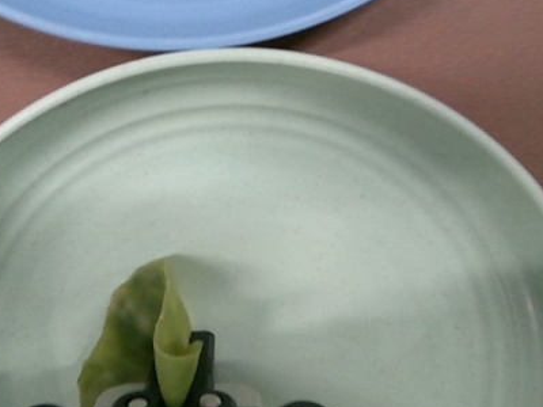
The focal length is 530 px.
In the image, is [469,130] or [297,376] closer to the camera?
[469,130]

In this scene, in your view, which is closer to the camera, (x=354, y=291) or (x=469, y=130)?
(x=469, y=130)

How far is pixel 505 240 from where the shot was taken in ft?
0.48

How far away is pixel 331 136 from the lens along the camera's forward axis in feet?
0.46

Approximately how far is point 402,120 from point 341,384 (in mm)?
80

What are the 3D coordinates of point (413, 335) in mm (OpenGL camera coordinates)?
(40, -38, -158)

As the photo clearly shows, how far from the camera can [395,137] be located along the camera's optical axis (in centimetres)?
13.7

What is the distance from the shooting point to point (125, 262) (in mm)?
149

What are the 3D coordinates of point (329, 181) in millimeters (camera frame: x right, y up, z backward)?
(15, 6, -145)

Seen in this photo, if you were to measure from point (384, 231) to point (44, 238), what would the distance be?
0.10 metres

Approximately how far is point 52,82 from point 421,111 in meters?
0.10

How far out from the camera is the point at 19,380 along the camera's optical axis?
0.505ft

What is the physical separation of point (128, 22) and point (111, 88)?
1.7 cm

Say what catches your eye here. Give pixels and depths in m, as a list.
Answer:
- lettuce (140, 334): 0.143 m
- pale green plate (395, 247): 0.151 m

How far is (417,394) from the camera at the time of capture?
0.16 meters

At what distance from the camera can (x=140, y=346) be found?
0.14m

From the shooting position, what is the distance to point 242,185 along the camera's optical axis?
0.14m
